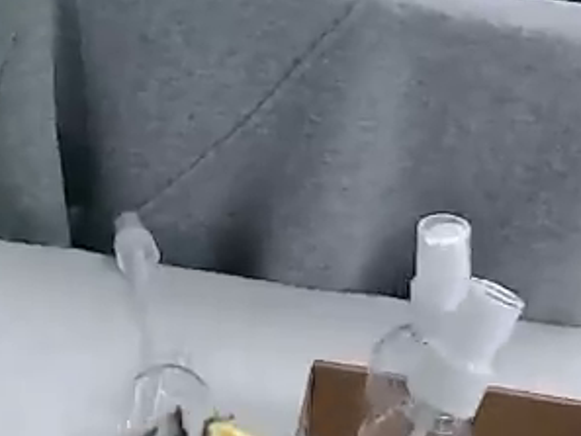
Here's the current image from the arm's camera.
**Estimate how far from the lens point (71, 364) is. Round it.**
I'd say 42 cm.

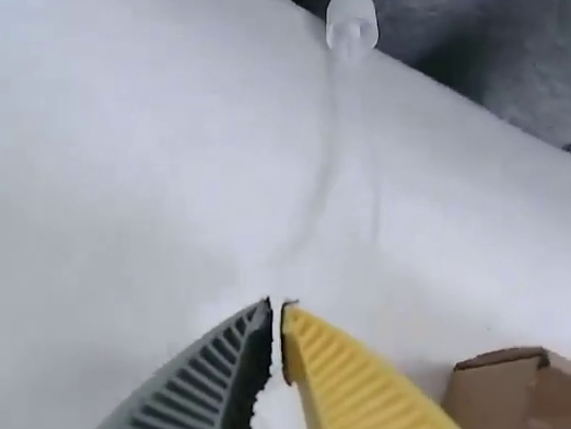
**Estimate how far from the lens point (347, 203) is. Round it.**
I'd say 21 cm.

